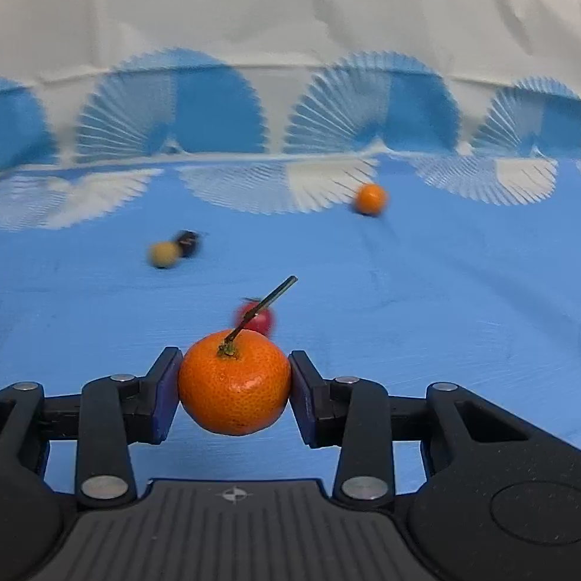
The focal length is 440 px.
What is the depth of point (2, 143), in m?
0.59
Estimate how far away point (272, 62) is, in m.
0.56
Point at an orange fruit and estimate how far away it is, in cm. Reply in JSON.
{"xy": [234, 392], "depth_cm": 12.0}
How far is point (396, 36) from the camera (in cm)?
54.2
